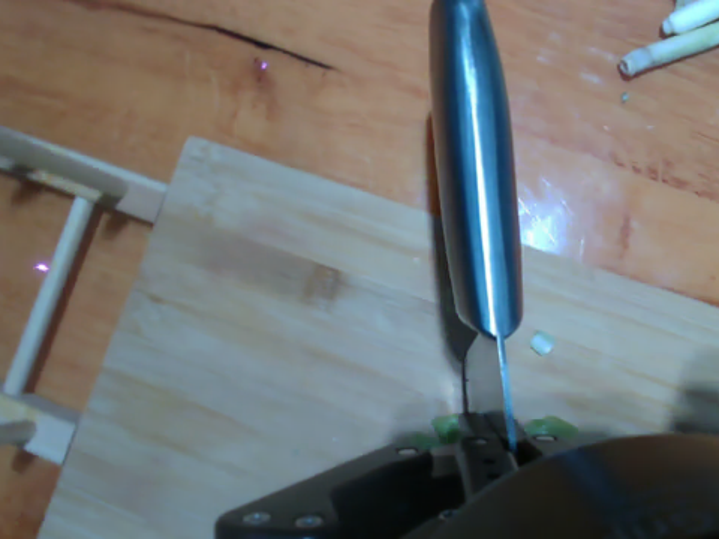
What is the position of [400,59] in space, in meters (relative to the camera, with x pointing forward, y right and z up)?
(0.316, 0.019, 0.098)

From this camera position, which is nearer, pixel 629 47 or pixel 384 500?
pixel 384 500

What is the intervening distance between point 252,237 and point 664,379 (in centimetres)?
18.2

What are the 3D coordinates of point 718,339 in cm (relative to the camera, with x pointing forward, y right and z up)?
(26.8, 14.3, -2.8)

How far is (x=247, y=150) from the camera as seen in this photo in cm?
32.4

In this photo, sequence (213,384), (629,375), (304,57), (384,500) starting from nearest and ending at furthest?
(384,500), (629,375), (213,384), (304,57)

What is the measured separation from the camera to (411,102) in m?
0.314

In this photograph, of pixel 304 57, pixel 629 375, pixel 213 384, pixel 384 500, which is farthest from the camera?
pixel 304 57

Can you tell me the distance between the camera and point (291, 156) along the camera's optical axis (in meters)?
0.320

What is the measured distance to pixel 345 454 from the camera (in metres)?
0.286

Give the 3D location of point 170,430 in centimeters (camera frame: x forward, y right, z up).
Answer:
(29.7, -8.3, -7.0)

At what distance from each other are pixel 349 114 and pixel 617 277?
0.460 feet

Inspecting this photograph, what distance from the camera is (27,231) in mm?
337

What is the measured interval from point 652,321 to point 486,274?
13.0cm

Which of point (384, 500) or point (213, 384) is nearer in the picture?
point (384, 500)

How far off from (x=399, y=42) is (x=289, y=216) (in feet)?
0.321

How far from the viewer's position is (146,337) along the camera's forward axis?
30.3 cm

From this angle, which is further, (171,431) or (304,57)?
(304,57)

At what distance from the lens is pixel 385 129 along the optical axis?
314mm

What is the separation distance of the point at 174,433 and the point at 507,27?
9.26 inches

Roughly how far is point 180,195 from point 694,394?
233mm

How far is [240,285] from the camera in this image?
0.299 metres

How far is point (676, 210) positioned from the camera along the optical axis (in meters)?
0.292
